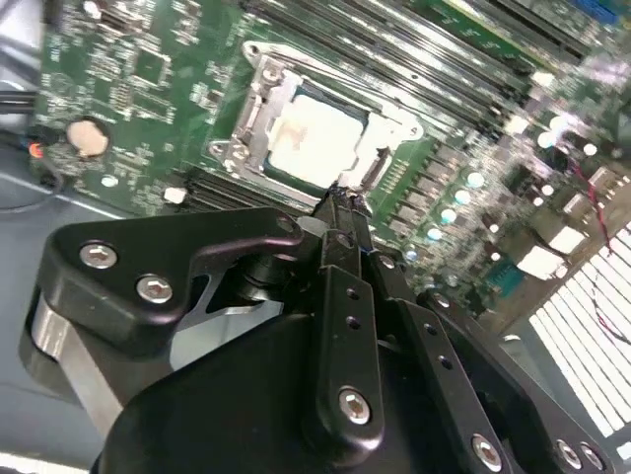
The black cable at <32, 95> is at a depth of 21.6 cm.
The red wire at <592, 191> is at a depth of 21.9 cm.
